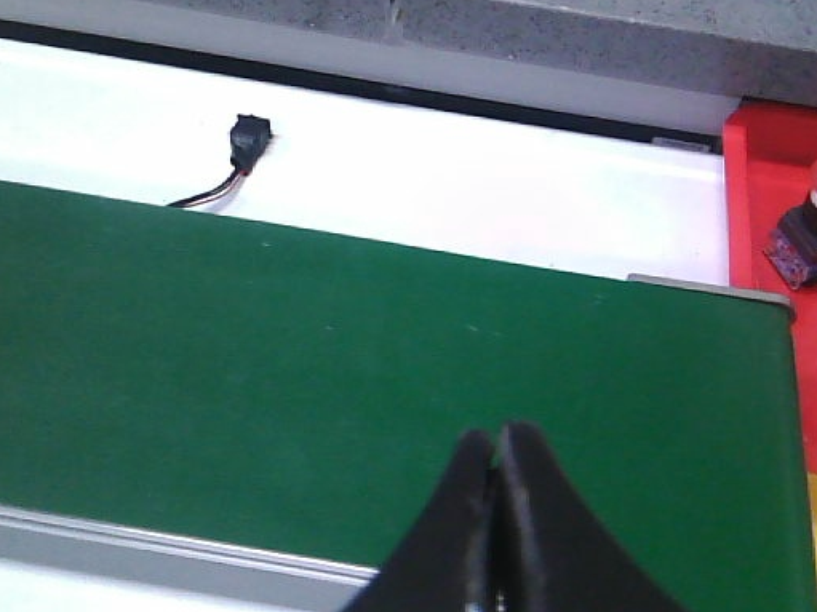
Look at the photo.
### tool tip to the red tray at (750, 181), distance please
43.4 centimeters

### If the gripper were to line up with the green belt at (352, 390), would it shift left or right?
left

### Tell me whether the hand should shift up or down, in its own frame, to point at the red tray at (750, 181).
down

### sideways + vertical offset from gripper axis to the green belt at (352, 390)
6.1 centimeters left; 8.7 centimeters down

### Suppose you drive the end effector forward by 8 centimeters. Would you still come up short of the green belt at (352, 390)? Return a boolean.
true

